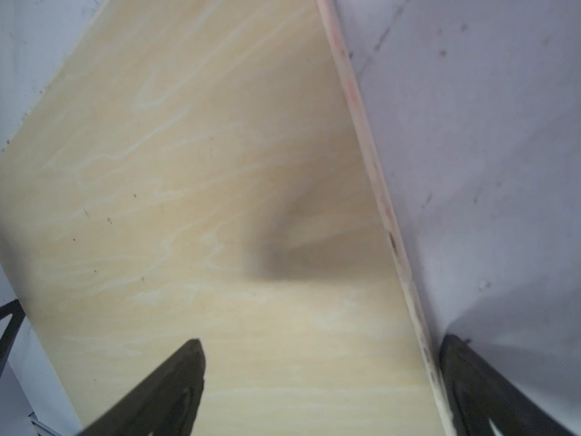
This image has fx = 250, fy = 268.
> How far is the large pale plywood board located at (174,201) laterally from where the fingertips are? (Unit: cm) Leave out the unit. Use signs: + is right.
-7.9
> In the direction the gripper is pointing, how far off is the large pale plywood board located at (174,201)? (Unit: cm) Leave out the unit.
5.8
